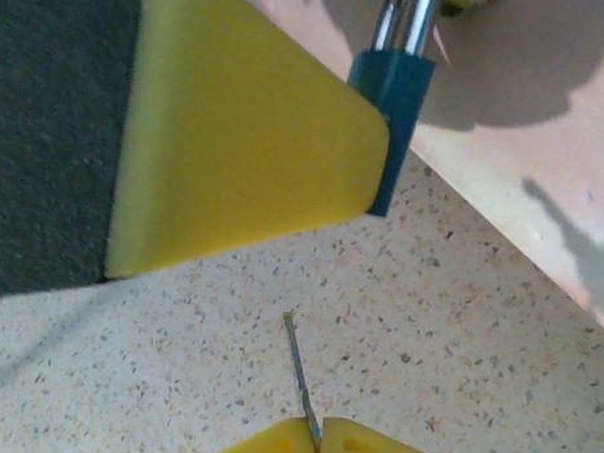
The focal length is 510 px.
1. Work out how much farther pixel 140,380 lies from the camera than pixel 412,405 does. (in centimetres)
Roughly 6.1 centimeters
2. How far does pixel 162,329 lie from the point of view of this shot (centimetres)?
Roughly 23.8 centimeters
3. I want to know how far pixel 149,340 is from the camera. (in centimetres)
Roughly 24.0 centimeters
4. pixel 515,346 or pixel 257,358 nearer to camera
Pixel 515,346
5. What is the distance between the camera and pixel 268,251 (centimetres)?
Roughly 22.7 centimeters
